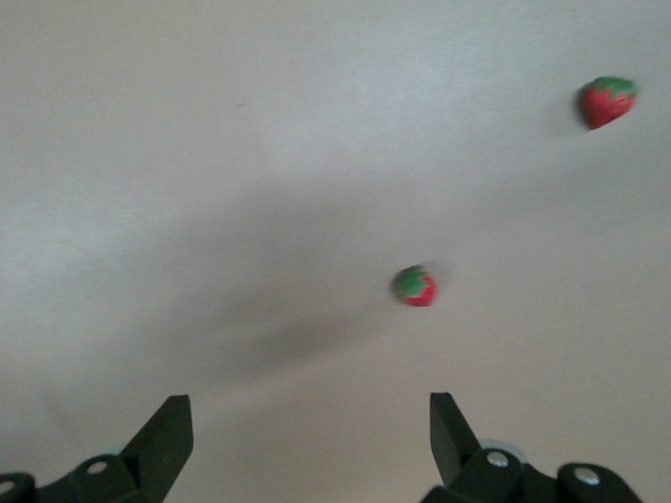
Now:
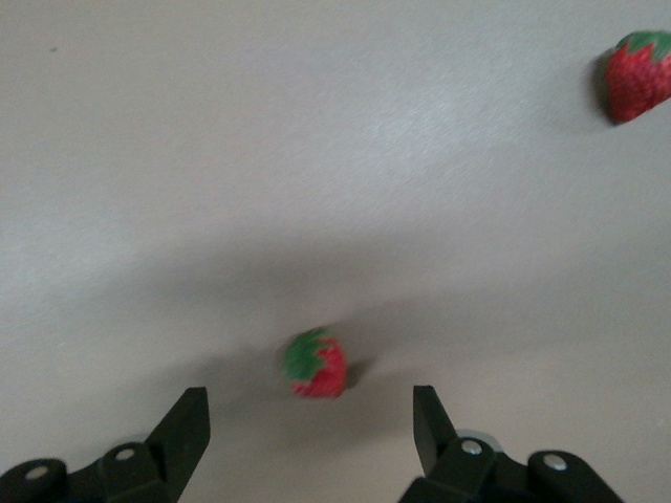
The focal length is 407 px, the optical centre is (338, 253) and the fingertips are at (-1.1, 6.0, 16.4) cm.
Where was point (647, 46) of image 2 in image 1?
[607, 89]
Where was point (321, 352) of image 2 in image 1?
[426, 277]
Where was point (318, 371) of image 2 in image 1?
[424, 288]
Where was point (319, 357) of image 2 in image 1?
[423, 281]
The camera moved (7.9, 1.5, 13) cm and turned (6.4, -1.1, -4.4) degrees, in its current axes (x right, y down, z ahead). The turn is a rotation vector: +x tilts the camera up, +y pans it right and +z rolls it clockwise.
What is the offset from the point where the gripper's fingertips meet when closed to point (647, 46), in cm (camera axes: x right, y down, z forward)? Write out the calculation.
In image 1: (607, 89)
Lens distortion: small
With the camera's turn undone = (607, 89) rotated by (-6.4, 1.1, 4.4) degrees = (619, 159)
Shift in y = 159 − 46 = 113 px
Pixels from centre = 159 − 253 = -94 px
Depth = (focal length × move down − pixels from centre × move ahead) / shift = (407 × 1.5 − (-94) × 13) / 113 = (610.5 − (-1222)) / 113 = 1832.5 / 113 = 16.2 cm
Right of the camera = (x − centre x) × depth / focal length = (647 − 338) × 16.2 / 407 = 12.3 cm
Down from the camera = (y − centre y) × depth / focal length = (46 − 253) × 16.2 / 407 = -8.2 cm
From the fingertips = (right, down, depth) − fingertips = (12.3, -8.2, 16.2) − (-1.1, 6.0, 16.4) = (13.4, -14.2, -0.2) cm
Would closing now pinch that exact spot? no
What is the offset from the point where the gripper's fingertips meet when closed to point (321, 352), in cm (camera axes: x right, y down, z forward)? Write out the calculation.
In image 1: (426, 277)
Lens distortion: small
With the camera's turn undone = (426, 277) rotated by (-6.4, 1.1, 4.4) degrees = (432, 330)
Shift in x = 432 − 321 = 111 px
Pixels from centre = 432 − 338 = 94 px
Depth = (focal length × move right − pixels from centre × move ahead) / shift = (407 × 7.9 − 94 × 13) / 111 = (3215.3 − 1222) / 111 = 1993.3 / 111 = 18.0 cm
Right of the camera = (x − centre x) × depth / focal length = (321 − 338) × 18.0 / 407 = -0.8 cm
Down from the camera = (y − centre y) × depth / focal length = (352 − 253) × 18.0 / 407 = 4.4 cm
From the fingertips = (right, down, depth) − fingertips = (-0.8, 4.4, 18.0) − (-1.1, 6.0, 16.4) = (0.3, -1.6, 1.6) cm
Would closing now pinch that exact spot? no
